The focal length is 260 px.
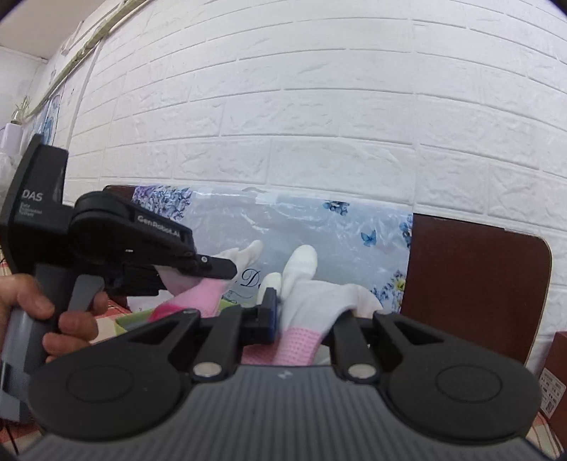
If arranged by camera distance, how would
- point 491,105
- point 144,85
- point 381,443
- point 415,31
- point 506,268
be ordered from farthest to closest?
point 144,85, point 415,31, point 491,105, point 506,268, point 381,443

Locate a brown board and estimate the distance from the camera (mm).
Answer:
[475,284], 247 mm

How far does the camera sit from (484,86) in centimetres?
25.3

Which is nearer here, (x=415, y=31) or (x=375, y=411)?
(x=375, y=411)

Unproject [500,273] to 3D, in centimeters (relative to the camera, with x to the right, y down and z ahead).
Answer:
(26.1, 5.4, 23.4)

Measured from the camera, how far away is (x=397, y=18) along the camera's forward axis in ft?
0.971

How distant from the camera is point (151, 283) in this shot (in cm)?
21.4

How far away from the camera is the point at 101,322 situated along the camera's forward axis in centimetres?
37.3

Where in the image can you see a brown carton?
[556,358]

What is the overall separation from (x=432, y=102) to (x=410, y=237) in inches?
7.50

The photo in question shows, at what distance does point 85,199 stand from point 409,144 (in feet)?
1.131

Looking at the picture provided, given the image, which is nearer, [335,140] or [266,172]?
[335,140]

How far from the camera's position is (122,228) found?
0.129m

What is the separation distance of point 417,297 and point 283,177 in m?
0.238

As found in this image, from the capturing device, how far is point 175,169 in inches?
17.60

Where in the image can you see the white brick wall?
(319, 124)

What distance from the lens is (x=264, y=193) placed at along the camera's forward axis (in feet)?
1.183

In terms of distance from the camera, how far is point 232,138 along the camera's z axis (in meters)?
0.401

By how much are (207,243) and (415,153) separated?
31.8 centimetres

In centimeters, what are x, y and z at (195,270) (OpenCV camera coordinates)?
(-6.9, 3.2, 19.5)
